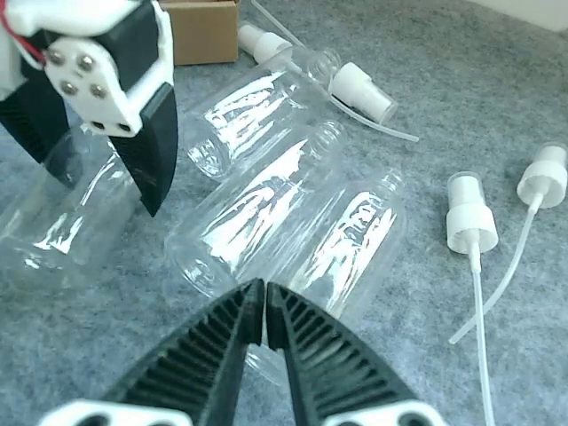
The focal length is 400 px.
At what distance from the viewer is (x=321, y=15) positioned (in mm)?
322

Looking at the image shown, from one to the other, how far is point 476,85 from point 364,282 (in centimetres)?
18.9

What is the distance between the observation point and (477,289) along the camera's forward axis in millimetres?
185

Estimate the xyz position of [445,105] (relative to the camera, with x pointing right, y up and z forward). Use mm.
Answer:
(103, 74, 274)

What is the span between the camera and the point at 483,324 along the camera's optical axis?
0.176 meters

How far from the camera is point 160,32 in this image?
13.8cm

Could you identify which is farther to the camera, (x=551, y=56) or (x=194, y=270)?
(x=551, y=56)

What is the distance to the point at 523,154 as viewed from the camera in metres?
0.253

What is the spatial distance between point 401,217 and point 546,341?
0.284 feet

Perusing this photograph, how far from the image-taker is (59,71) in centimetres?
11.6

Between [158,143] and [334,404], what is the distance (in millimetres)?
111

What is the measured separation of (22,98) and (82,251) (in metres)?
0.070

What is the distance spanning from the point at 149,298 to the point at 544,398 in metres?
0.174

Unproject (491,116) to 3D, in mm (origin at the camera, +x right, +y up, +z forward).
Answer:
(133, 66, 272)

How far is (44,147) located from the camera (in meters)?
0.174

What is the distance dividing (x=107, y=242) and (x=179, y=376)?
12.3 centimetres

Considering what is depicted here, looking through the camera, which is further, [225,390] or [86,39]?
[86,39]

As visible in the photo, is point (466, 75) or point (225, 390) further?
point (466, 75)

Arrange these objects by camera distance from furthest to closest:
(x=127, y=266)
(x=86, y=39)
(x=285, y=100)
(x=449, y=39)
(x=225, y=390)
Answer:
(x=449, y=39), (x=285, y=100), (x=127, y=266), (x=86, y=39), (x=225, y=390)

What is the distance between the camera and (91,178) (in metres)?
0.192

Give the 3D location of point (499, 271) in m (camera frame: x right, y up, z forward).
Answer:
(0.103, -0.029, 0.203)

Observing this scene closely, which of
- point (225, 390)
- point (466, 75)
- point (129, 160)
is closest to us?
point (225, 390)

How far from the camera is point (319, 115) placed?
0.827 ft
